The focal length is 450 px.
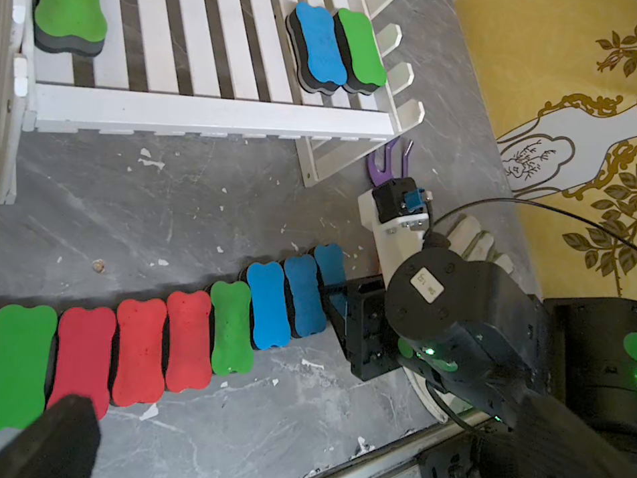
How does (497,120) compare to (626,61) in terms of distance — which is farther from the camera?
(497,120)

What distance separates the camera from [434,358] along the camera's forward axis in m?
0.280

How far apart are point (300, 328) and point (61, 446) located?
1.149ft

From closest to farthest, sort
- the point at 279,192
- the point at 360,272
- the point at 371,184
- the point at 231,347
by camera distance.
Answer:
the point at 231,347
the point at 279,192
the point at 360,272
the point at 371,184

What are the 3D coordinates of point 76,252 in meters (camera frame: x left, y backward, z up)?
(0.192, -0.351, -0.008)

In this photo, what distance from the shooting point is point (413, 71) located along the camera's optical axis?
0.686 metres

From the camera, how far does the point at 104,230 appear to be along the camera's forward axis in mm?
366

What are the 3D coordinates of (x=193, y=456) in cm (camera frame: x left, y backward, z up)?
(9.9, -37.7, -15.7)

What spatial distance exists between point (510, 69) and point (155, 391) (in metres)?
0.783

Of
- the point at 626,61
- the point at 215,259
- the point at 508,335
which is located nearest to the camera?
the point at 508,335

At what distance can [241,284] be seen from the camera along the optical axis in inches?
16.15

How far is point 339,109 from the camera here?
35.8 cm

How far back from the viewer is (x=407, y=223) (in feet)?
1.224

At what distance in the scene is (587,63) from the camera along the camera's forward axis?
714 mm

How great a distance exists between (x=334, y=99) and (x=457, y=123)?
1.347 feet

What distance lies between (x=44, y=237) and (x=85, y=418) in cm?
29.3

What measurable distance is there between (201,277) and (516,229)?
541 millimetres

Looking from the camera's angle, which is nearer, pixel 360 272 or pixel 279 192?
pixel 279 192

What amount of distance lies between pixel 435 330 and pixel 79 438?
7.83 inches

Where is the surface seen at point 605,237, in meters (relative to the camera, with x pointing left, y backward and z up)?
(-0.446, -0.725, 0.007)

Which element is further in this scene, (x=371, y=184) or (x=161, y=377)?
(x=371, y=184)

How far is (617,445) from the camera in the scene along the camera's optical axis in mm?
254

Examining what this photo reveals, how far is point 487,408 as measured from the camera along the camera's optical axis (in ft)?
1.030
